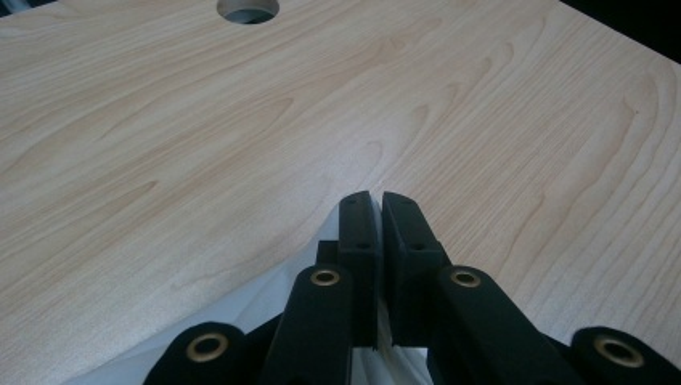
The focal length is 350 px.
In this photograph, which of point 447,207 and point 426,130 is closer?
point 447,207

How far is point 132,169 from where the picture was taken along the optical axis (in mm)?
192

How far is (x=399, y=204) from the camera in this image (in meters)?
0.101

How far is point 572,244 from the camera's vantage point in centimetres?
19.5

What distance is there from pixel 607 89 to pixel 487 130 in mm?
125

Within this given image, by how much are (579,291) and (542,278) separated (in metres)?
0.020

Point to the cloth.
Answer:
(241,320)

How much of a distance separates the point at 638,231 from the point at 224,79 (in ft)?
0.903

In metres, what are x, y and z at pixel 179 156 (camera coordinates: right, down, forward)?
(-0.093, -0.021, 0.200)

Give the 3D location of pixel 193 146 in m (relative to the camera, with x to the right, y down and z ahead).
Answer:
(-0.086, -0.027, 0.204)

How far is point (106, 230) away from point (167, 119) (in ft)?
0.250

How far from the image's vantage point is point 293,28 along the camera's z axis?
0.894 feet

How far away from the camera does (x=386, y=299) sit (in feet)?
0.283

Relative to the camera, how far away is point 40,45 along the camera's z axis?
235 millimetres

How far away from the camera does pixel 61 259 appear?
0.534 feet

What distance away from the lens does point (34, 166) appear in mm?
187

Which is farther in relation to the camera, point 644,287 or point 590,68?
point 590,68

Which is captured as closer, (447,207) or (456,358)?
(456,358)
